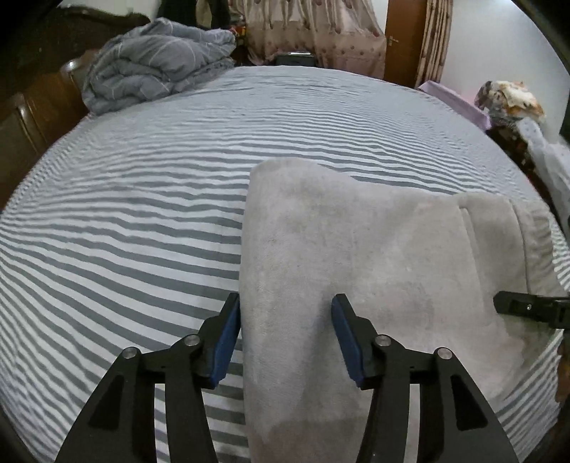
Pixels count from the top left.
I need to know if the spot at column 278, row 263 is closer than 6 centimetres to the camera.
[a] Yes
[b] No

b

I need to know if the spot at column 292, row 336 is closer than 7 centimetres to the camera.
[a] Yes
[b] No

b

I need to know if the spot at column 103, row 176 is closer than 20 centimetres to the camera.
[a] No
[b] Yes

a

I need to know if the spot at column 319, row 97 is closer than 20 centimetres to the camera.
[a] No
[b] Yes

a

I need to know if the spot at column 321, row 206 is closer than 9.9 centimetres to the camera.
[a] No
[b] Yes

a

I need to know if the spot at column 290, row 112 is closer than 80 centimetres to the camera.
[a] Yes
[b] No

a

